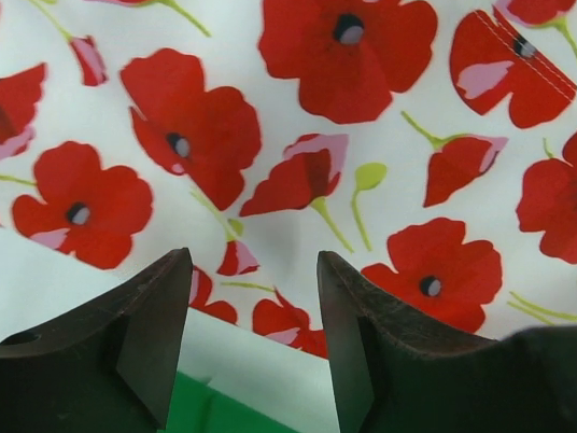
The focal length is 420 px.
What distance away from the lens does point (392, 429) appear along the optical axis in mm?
65

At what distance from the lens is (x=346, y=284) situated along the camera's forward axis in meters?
0.106

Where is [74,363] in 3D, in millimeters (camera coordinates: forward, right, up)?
(60, -31, -22)

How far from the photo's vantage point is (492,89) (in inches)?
6.55

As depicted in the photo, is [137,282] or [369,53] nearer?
[137,282]

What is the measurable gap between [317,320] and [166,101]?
0.131m

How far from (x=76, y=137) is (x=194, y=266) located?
3.18 inches

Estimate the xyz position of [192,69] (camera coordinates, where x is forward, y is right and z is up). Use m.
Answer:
(0.166, -0.039, 0.059)

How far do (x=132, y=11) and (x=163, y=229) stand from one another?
96 mm

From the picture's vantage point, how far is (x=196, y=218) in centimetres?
19.7

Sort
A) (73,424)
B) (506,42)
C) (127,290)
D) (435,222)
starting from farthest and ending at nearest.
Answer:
(435,222), (506,42), (127,290), (73,424)

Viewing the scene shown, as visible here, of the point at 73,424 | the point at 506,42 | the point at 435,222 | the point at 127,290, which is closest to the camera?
the point at 73,424

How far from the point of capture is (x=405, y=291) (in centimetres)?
21.1

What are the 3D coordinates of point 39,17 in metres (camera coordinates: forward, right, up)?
(0.158, -0.098, 0.078)

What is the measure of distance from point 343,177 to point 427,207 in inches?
1.59

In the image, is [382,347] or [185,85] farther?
[185,85]

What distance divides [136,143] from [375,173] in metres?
0.105

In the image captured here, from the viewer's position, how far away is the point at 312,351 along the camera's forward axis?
9.15 inches

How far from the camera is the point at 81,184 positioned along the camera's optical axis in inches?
7.51

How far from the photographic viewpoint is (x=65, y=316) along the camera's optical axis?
0.087 meters

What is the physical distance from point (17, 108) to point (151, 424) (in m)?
0.149

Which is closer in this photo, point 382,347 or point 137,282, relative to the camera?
point 382,347

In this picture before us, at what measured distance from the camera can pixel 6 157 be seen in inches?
7.31
